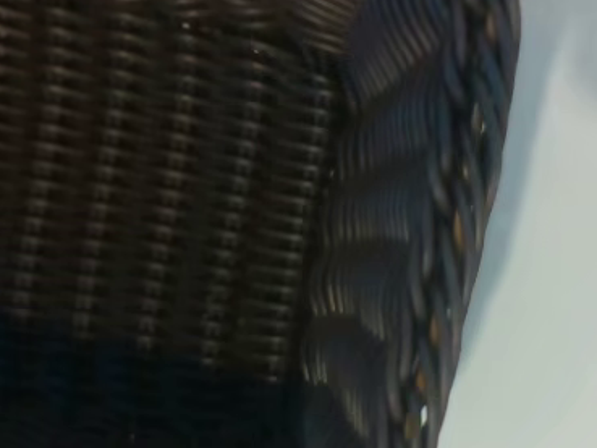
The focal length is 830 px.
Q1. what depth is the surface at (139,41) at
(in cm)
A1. ~22.9 cm

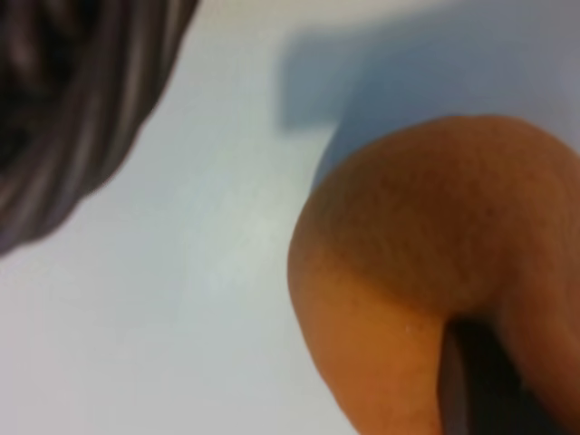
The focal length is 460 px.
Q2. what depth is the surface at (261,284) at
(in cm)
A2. ~14.2 cm

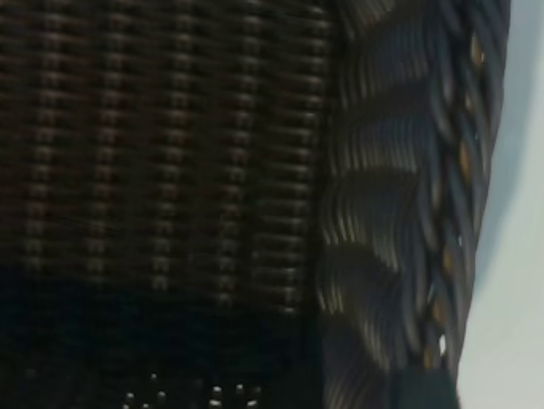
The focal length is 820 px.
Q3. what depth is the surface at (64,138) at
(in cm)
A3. ~27.5 cm

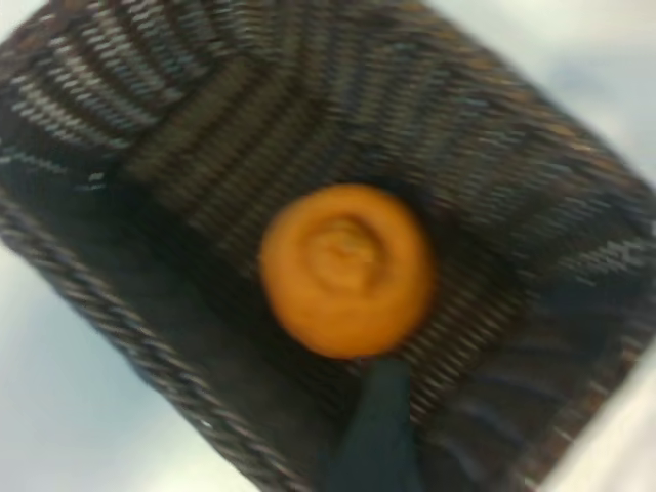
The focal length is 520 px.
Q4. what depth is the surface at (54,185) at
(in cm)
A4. ~28.6 cm

